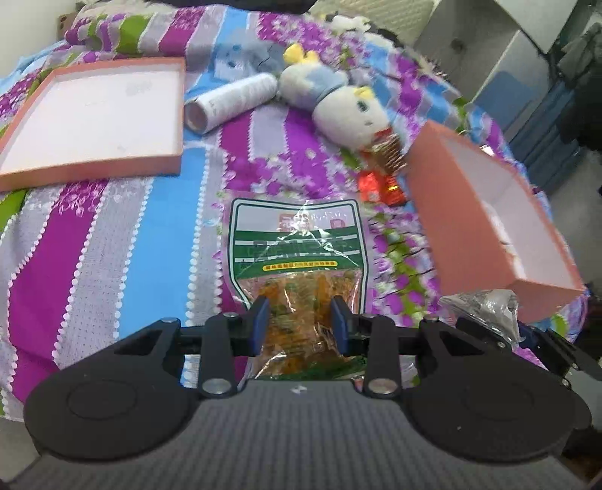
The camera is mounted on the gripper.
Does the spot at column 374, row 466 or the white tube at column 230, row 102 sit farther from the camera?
The white tube at column 230, row 102.
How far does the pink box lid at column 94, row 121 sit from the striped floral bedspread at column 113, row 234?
24.4 cm.
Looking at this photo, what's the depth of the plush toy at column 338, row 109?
43.3 cm.
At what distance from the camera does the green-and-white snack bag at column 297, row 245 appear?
19.4 cm.
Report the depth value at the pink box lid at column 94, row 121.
33.3 cm.
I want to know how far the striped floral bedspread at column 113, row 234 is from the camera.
24.7 cm.
